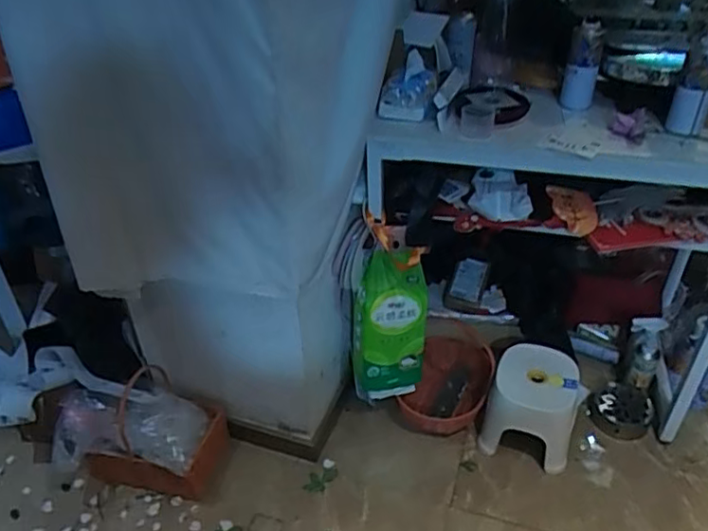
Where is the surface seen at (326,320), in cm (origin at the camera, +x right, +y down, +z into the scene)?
(-6.1, 12.3, 135.0)

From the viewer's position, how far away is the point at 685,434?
1472mm

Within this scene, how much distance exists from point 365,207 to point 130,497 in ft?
2.697

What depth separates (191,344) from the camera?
1.305 m

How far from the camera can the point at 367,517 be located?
1.324 meters

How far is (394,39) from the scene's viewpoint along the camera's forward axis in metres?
1.223

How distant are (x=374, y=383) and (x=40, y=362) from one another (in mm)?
757

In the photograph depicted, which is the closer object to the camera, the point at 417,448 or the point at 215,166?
the point at 215,166

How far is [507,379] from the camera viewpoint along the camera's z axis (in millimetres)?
1461

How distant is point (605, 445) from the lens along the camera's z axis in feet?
4.741

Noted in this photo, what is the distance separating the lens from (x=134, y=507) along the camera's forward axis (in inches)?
52.24

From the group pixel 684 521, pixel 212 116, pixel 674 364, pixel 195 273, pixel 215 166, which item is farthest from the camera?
pixel 674 364

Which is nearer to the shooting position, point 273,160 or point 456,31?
point 273,160

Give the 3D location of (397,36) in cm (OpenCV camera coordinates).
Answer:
(8.8, -46.0, 122.3)

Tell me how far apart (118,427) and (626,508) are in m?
1.118

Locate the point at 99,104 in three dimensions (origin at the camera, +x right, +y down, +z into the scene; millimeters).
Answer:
(-373, -235, 890)

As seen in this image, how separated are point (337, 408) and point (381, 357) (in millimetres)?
193

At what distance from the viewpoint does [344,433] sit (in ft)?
4.845

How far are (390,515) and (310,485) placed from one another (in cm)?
19.3

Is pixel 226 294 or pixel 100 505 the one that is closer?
pixel 226 294

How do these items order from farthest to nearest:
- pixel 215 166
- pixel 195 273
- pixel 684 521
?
pixel 684 521
pixel 195 273
pixel 215 166

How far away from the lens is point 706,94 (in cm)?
112.4

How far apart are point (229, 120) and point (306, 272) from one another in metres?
0.364
